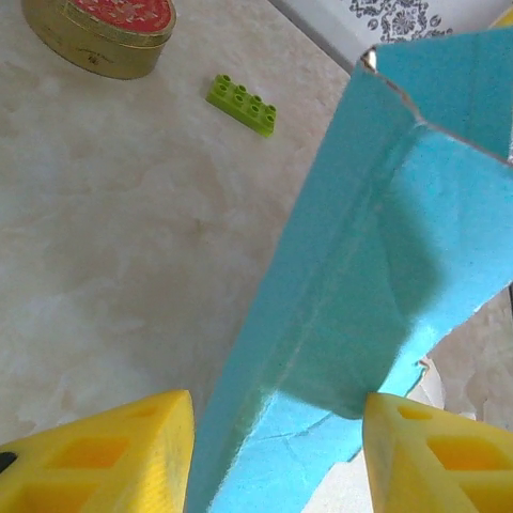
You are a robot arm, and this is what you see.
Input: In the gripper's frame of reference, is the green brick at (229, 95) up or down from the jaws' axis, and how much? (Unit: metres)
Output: Go 0.041 metres up.
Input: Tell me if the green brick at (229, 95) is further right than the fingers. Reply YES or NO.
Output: NO
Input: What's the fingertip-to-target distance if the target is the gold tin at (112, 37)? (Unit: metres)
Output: Looks like 0.279 metres.
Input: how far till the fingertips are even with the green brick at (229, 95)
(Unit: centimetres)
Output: The green brick at (229, 95) is 31.7 centimetres ahead.
